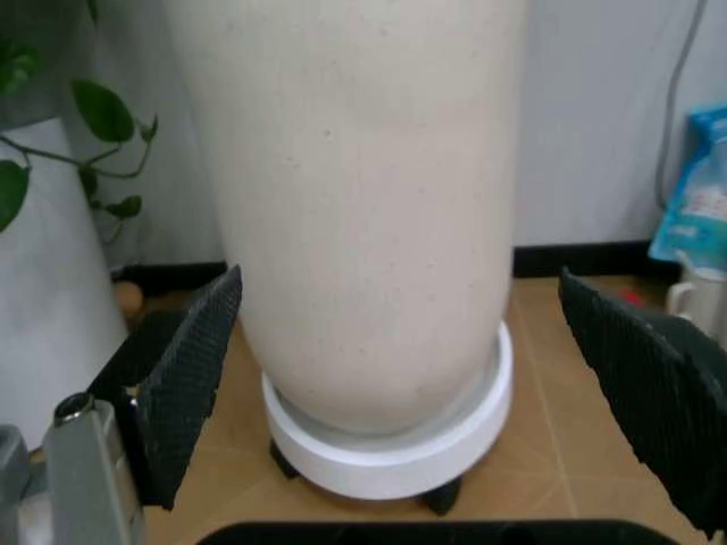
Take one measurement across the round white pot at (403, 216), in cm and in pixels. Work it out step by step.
Actual size ~ 31.5 cm
Edges: (219, 216), (510, 216)
Apparent size = 510 - 219 = 291 px
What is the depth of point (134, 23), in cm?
84.1
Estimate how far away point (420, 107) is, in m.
0.307
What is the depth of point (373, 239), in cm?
33.6
